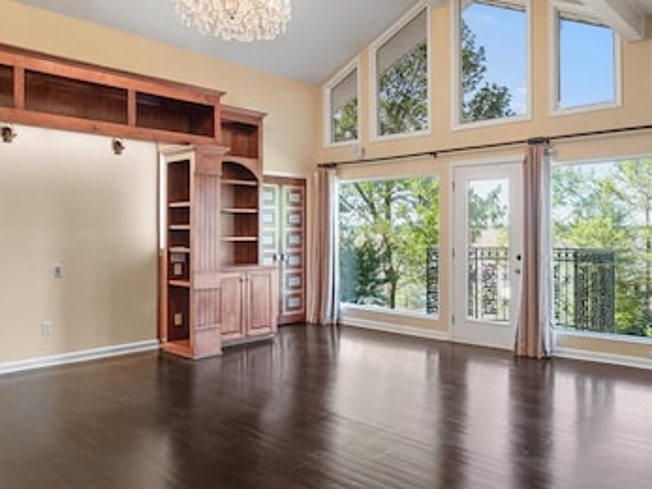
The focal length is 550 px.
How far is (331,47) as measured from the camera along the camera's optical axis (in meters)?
7.60

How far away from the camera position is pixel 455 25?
6.66m

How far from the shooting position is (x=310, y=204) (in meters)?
8.35

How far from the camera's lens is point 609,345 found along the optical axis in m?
5.36

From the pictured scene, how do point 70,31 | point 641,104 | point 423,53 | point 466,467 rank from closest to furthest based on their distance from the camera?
point 466,467 → point 641,104 → point 70,31 → point 423,53

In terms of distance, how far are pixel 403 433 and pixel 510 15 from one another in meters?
4.94

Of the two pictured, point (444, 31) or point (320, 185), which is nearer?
point (444, 31)

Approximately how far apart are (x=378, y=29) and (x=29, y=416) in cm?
597

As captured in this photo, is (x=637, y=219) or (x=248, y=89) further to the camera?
(x=248, y=89)

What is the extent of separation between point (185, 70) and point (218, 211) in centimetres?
184

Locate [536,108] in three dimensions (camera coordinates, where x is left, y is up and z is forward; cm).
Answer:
(-238, 154, 588)

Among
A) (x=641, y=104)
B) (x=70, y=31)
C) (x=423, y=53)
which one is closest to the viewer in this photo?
(x=641, y=104)

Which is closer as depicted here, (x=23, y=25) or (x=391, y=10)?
(x=23, y=25)

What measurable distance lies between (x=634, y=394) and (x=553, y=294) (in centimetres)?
159

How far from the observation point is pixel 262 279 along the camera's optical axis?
7.06 meters

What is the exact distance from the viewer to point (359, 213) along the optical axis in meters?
8.02

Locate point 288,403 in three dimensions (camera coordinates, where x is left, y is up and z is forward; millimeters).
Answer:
(273, -1263, 4478)

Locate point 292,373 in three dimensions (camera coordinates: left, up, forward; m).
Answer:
(0.30, -1.24, 5.41)

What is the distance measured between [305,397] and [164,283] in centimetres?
286

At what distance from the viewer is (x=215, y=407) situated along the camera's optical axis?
176 inches

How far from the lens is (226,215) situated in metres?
7.47

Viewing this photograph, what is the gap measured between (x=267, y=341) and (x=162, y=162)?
2.49m

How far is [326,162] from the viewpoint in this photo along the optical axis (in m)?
8.27
